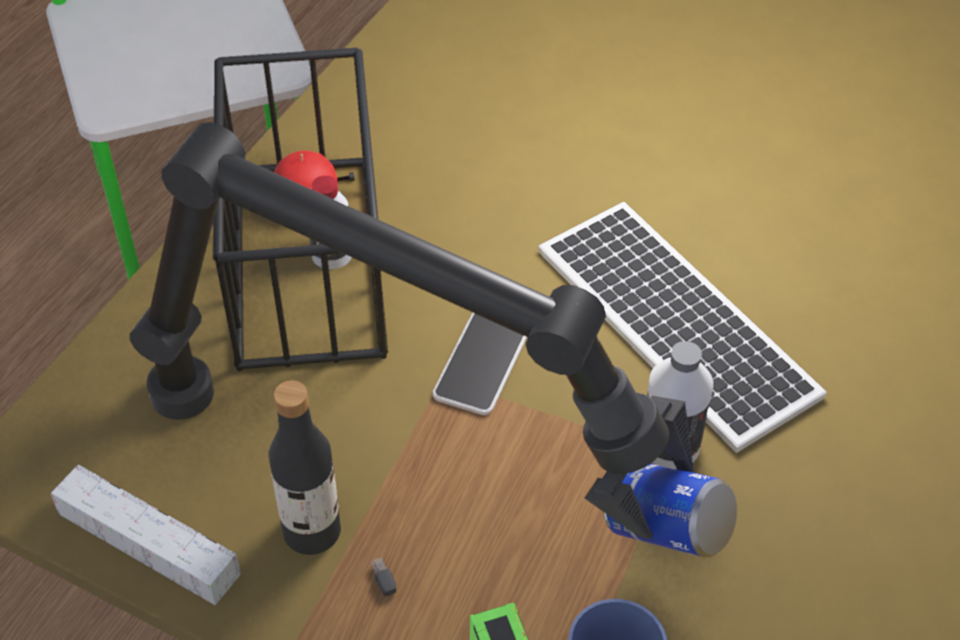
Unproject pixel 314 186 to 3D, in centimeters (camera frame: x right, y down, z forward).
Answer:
(-18.9, -15.2, 166.7)

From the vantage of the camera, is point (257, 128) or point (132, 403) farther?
point (257, 128)

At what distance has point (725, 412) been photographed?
1587mm

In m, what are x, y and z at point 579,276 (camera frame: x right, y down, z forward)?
(0.117, -0.051, 1.718)

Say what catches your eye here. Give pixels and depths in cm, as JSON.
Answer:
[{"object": "plug", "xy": [383, 577], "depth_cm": 145.7}, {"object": "bottle", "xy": [303, 475], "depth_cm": 138.3}]

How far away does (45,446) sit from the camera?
157.5 cm

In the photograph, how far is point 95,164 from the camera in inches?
126.45

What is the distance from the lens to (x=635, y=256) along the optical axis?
5.693 ft

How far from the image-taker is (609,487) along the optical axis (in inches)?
51.82

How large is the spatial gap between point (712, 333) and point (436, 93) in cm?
53.6

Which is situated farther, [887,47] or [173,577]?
[887,47]

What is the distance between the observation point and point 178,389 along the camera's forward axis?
5.173 ft

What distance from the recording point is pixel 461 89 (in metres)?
1.953

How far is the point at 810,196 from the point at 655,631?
0.694 metres

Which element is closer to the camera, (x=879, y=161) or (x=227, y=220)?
(x=227, y=220)

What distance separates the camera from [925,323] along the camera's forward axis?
1.692 meters

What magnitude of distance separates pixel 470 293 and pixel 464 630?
0.375m

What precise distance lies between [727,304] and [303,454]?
0.572 m
